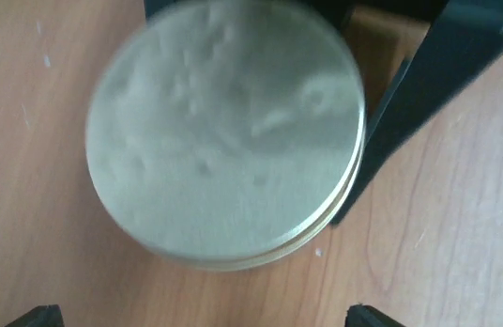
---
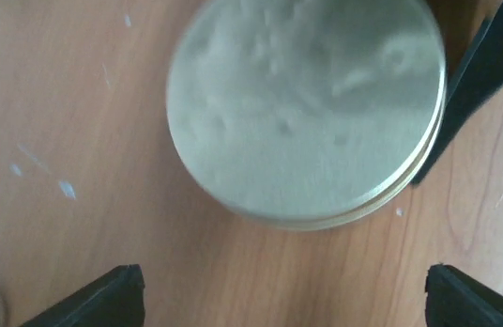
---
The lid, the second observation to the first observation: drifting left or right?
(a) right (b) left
b
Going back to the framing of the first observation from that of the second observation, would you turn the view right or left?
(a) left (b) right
b
